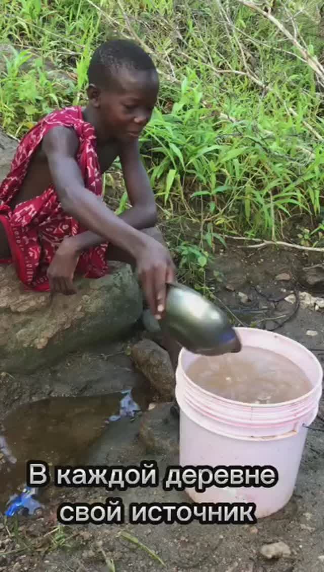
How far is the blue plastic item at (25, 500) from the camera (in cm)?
190.9
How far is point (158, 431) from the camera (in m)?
2.105
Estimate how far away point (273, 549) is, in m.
1.710
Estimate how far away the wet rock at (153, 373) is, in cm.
237.7
